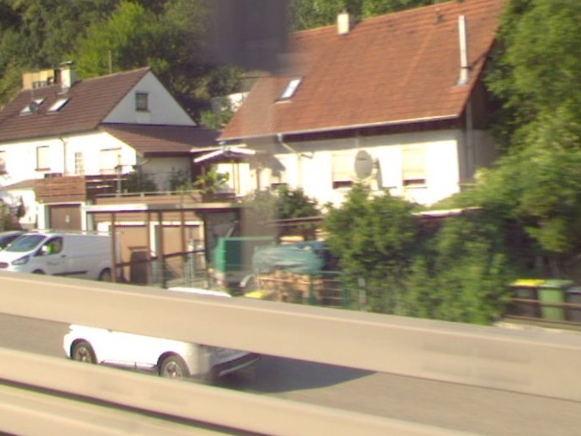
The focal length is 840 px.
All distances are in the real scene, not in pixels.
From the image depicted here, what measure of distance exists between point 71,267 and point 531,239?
17.4 meters

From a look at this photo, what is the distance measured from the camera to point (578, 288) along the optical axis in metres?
17.3

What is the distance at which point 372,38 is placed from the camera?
32.0 m

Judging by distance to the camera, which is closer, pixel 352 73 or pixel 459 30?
pixel 459 30

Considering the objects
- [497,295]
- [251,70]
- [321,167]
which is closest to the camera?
[251,70]

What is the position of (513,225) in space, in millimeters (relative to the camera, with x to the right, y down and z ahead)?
(5406, 133, 20717)

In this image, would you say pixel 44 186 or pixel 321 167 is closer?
pixel 321 167

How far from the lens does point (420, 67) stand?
28823 mm

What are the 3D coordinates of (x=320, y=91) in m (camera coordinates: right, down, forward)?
(1.12, -4.53, 31.16)

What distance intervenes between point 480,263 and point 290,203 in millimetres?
10833

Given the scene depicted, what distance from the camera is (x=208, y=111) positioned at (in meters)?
54.7

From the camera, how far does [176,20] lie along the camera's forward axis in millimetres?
55509

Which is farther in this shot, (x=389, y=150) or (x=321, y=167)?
(x=321, y=167)

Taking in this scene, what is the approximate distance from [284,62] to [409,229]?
16.1 m

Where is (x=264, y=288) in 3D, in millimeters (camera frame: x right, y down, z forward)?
(-711, 1778, 22807)

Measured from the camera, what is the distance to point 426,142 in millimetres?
27714

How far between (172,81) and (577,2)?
105 feet

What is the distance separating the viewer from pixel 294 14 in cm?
358

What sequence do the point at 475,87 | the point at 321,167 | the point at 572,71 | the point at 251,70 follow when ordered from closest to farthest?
the point at 251,70 → the point at 572,71 → the point at 475,87 → the point at 321,167

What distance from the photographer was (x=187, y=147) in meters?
39.9

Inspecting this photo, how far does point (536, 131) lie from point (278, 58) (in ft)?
75.0

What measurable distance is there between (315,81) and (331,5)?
10.0m

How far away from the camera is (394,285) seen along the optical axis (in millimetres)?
19603
